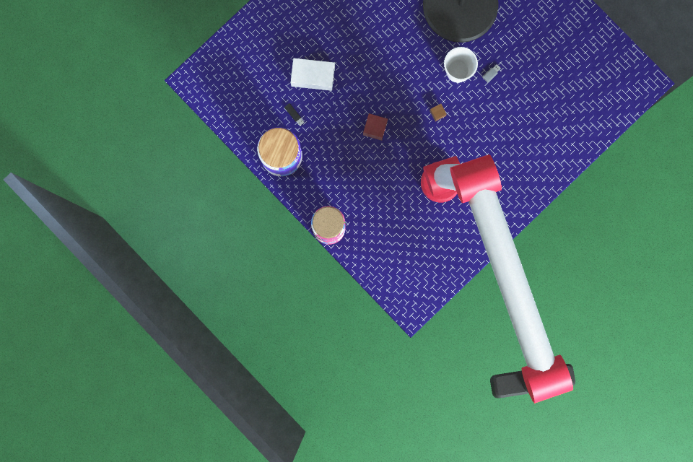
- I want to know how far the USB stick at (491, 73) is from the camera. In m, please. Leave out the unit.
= 2.86
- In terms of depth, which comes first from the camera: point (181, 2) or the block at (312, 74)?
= block at (312, 74)
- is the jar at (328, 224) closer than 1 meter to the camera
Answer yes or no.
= No
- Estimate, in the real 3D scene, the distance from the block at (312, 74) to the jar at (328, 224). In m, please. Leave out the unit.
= 0.34
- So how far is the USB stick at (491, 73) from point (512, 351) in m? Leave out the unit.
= 0.94
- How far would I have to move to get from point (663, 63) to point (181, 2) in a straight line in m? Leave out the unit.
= 1.36
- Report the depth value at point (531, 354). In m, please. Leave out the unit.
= 2.29
